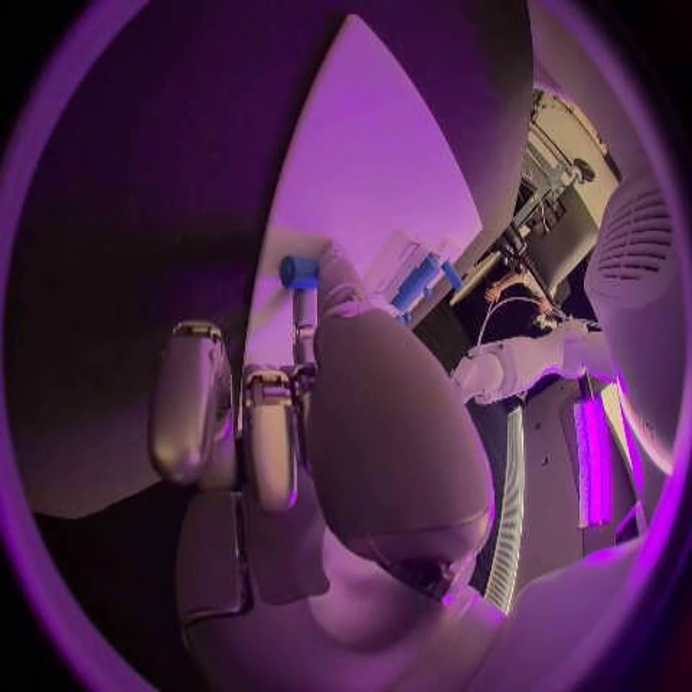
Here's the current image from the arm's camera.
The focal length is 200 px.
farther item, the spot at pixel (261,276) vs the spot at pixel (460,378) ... the spot at pixel (460,378)
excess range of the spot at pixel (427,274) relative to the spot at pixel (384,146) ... 10.1 cm
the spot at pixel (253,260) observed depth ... 9.5 cm
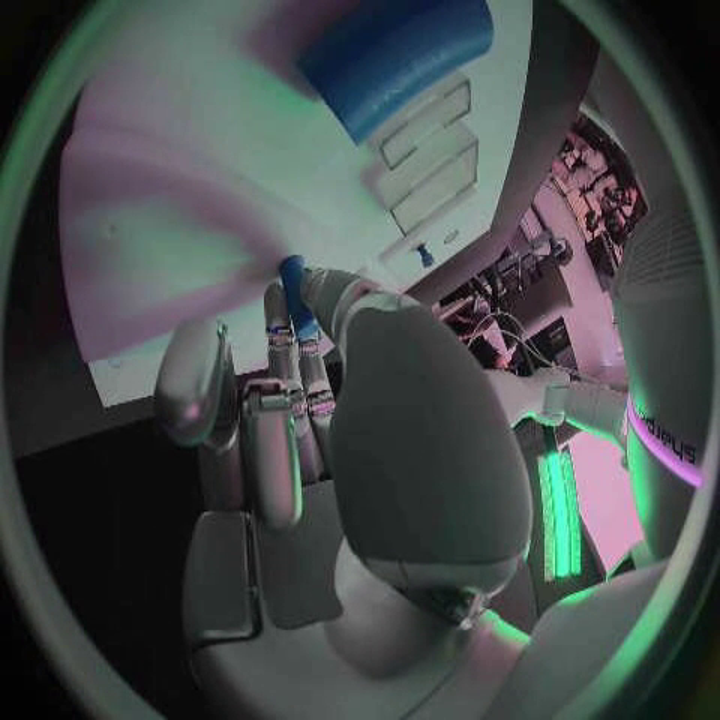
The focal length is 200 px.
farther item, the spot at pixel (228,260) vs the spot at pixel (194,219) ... the spot at pixel (228,260)
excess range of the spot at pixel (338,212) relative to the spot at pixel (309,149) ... 4.1 cm
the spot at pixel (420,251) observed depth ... 20.0 cm
